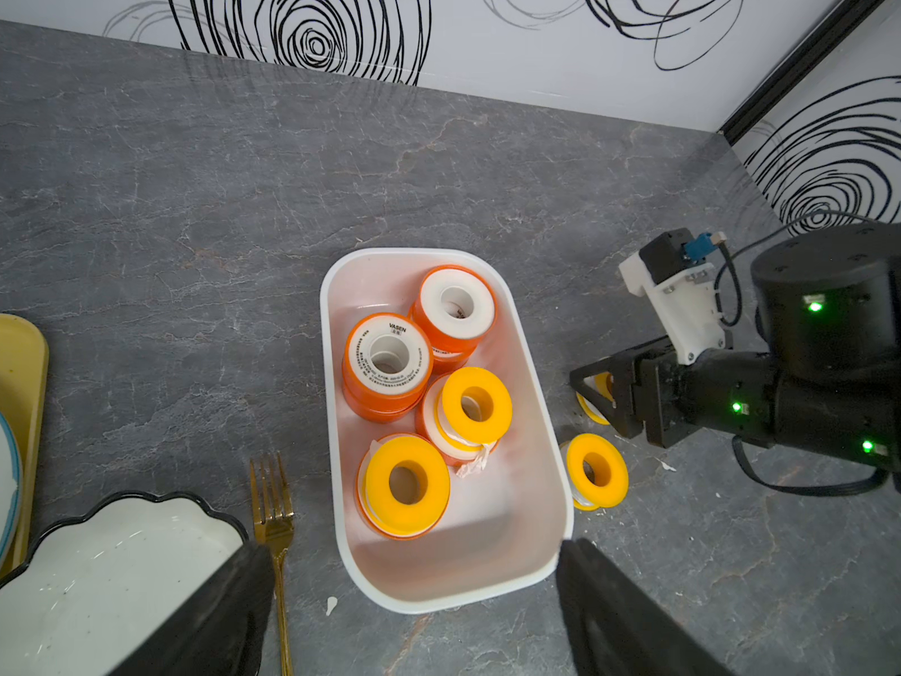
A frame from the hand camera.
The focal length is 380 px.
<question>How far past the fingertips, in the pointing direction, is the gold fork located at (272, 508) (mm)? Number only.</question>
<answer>132</answer>
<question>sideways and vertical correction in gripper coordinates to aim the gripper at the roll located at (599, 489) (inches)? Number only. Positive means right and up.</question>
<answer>[6.1, -6.3]</answer>
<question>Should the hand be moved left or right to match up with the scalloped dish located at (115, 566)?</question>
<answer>left</answer>
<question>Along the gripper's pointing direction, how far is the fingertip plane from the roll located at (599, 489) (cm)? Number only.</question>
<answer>16.8</answer>
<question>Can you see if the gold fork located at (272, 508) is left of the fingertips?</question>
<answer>yes</answer>
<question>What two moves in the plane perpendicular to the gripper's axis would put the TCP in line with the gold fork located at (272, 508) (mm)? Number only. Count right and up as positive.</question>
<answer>[-103, -138]</answer>
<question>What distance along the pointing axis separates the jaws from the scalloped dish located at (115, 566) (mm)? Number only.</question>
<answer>88</answer>
